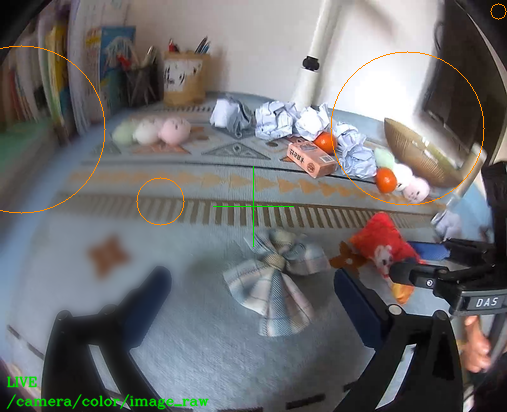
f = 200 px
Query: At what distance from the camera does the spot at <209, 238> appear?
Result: 15.0 cm
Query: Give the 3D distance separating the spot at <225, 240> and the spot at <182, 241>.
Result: 3.4 cm
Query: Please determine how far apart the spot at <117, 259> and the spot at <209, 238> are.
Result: 7.7 cm
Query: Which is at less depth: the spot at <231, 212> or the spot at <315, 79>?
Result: the spot at <231, 212>
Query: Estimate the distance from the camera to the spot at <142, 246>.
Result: 13.3 cm
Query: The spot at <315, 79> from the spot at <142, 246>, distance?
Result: 42.3 cm
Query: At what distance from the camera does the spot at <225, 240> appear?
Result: 15.1 cm
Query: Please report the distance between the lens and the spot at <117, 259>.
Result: 12.0 cm
